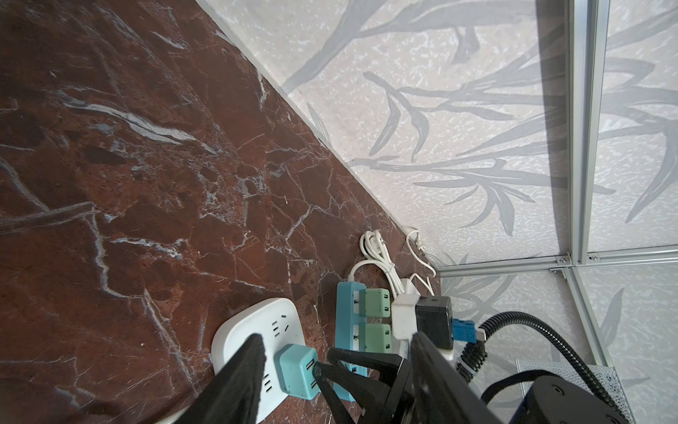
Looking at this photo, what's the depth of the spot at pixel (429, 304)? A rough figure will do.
Approximately 19 centimeters.

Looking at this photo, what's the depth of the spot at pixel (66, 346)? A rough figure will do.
Approximately 17 centimeters.

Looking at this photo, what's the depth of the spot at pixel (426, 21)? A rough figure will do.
Approximately 33 centimeters.

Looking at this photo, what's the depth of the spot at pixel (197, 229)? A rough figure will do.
Approximately 26 centimeters.

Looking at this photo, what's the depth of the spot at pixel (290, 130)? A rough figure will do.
Approximately 41 centimeters.

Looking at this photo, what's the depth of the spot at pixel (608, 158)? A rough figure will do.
Approximately 45 centimeters.

